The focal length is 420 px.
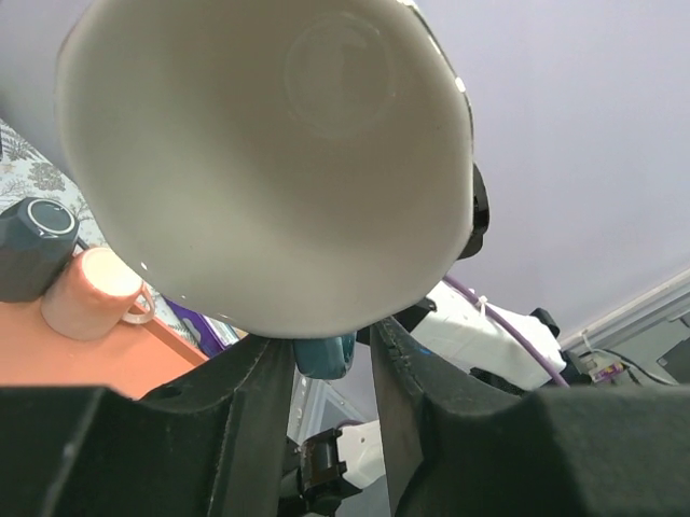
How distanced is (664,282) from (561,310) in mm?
164

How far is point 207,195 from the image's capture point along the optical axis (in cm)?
10.3

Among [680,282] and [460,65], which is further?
[680,282]

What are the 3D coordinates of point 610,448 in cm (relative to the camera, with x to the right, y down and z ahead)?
(2.0, 1.4, 3.1)

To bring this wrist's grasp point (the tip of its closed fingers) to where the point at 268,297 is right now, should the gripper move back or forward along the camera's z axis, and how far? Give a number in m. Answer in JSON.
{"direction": "back", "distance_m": 0.044}

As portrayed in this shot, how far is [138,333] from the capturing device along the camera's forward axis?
58.6 cm

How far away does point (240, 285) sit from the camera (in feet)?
0.35

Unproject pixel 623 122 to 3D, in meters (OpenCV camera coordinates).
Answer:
(0.410, -0.200, 0.597)

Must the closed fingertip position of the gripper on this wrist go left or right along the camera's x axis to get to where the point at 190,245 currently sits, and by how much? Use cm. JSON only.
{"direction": "left", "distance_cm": 3.4}

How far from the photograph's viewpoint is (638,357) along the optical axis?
0.73 metres

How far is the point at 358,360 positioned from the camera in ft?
2.80

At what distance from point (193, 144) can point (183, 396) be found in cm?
5.8

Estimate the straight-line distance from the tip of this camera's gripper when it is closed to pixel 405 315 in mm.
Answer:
203

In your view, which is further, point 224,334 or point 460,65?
point 224,334

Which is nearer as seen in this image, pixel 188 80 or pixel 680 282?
pixel 188 80

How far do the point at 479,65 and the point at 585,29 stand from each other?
0.453 ft

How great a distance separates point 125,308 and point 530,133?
0.60 metres

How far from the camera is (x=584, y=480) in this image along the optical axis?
2.9cm

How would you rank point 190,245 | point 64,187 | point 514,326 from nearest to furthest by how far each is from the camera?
1. point 190,245
2. point 514,326
3. point 64,187

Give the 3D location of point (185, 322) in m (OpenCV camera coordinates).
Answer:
(-0.241, 0.096, 0.676)

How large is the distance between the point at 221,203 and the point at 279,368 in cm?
4.5

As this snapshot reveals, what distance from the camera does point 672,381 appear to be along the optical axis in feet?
2.11

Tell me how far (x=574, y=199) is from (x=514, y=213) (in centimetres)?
9.0

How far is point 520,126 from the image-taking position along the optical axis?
0.61 meters

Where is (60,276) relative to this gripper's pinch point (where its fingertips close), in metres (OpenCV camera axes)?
(-0.318, -0.002, 0.335)

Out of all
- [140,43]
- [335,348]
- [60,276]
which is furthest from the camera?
[60,276]

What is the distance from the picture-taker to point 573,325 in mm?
757
